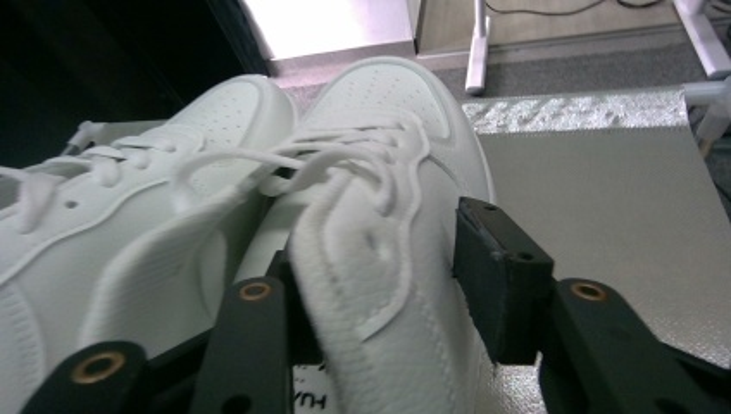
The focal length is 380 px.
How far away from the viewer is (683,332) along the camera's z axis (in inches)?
5.39

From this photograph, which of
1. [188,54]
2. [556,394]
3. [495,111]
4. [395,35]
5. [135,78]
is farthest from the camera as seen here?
[395,35]

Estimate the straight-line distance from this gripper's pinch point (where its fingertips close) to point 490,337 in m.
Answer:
0.05

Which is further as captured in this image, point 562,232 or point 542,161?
point 542,161

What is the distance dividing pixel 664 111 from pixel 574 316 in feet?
0.62

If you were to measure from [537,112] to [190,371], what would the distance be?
21.1 centimetres

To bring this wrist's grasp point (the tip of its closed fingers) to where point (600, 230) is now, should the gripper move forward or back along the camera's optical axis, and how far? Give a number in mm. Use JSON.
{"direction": "forward", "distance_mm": 54}

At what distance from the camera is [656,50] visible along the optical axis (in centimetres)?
134.8

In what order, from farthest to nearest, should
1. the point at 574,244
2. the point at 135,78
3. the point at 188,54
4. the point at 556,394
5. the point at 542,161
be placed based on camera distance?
the point at 188,54
the point at 135,78
the point at 542,161
the point at 574,244
the point at 556,394

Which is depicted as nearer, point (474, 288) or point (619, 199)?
point (474, 288)

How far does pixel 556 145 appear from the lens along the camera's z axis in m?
0.20

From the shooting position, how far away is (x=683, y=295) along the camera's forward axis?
143mm

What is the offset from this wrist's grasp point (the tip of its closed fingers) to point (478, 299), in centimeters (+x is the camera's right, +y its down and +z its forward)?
(1.5, 1.3, -3.2)

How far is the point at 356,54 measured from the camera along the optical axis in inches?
68.54

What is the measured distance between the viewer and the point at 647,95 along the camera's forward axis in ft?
0.65

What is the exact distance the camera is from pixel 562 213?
17.5 cm

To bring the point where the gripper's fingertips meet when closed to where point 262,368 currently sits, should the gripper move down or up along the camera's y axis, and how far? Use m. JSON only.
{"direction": "down", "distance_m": 0.017}

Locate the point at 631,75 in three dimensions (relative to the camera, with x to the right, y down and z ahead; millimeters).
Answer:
(943, -464, 1313)

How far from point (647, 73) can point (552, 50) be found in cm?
33.9

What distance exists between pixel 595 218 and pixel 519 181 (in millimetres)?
38

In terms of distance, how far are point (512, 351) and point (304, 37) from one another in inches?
75.28

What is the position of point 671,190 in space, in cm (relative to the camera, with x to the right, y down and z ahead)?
(13.9, -0.7, 16.8)

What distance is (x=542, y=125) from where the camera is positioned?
0.21m

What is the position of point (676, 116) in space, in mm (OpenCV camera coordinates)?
(158, -46, 189)

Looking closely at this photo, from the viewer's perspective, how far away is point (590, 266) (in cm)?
15.8

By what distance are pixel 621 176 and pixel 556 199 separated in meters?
0.03

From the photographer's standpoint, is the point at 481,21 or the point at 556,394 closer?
the point at 556,394
